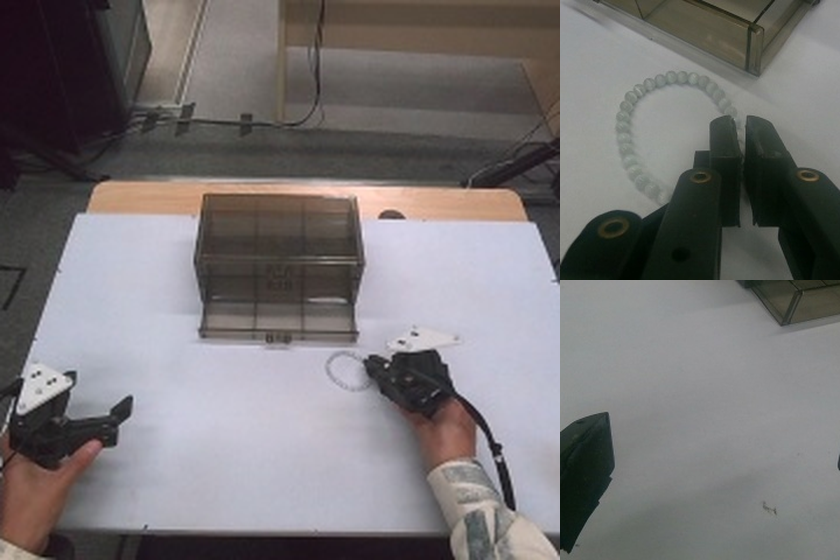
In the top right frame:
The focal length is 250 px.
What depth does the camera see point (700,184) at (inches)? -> 2.7 in
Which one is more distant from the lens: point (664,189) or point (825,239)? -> Point (664,189)
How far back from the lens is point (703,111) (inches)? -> 4.8 in
